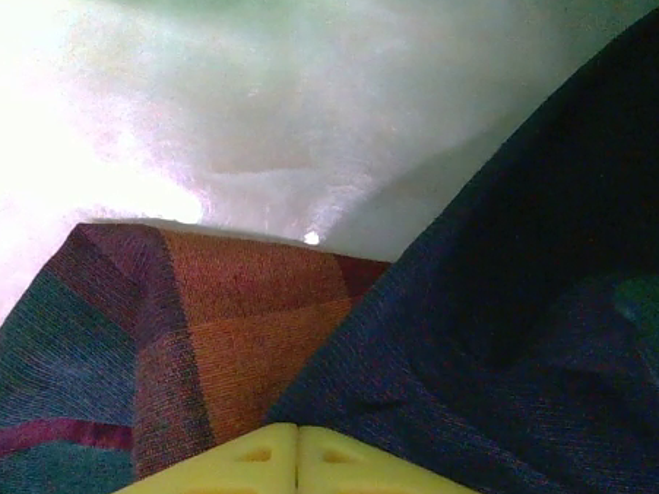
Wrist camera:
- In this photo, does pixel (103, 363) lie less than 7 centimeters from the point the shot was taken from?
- No
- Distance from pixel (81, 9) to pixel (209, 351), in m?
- 0.08 meters
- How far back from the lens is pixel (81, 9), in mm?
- 121 millimeters
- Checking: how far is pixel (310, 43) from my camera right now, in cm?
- 13 centimeters
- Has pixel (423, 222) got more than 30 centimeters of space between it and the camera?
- No
